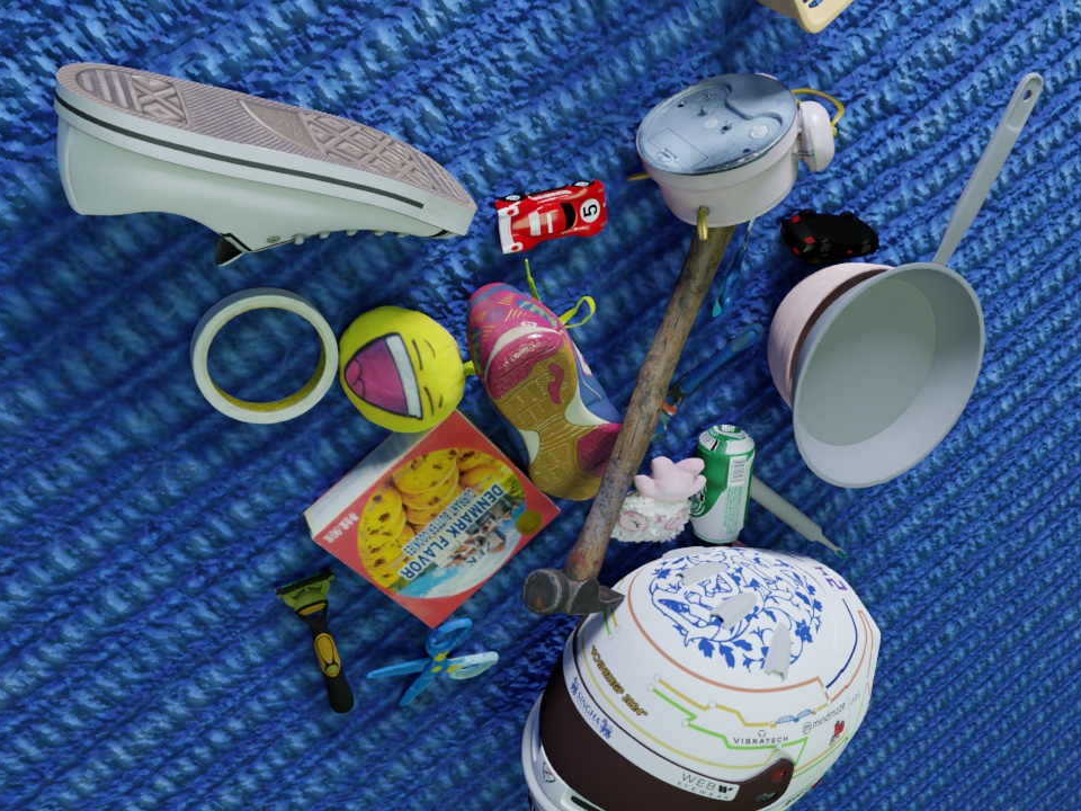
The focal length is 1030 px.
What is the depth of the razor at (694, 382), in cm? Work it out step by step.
Edges: (763, 327), (652, 438)
True size parallel to the image plane ≈ 13.5 cm
Size in the image = √((763 - 652)² + (438 - 327)²) = 157 px
Depth = focal length × true size / size in the image = 1030 × 13.5 / 157 = 88.6 cm
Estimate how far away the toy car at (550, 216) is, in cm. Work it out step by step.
Edges: (498, 226), (606, 205)
True size parallel to the image plane ≈ 8.1 cm
Size in the image = √((606 - 498)² + (226 - 205)²) = 110 px
Depth = focal length × true size / size in the image = 1030 × 8.1 / 110 = 75.8 cm
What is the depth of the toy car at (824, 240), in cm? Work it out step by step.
Edges: (781, 236), (878, 236)
True size parallel to the image plane ≈ 8.2 cm
Size in the image = 878 - 781 = 97 px
Depth = focal length × true size / size in the image = 1030 × 8.2 / 97 = 87.1 cm
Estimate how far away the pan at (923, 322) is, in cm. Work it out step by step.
Edges: (1037, 75), (825, 480)
True size parallel to the image plane ≈ 37.2 cm
Size in the image = √((1037 - 825)² + (480 - 75)²) = 457 px
Depth = focal length × true size / size in the image = 1030 × 37.2 / 457 = 83.8 cm
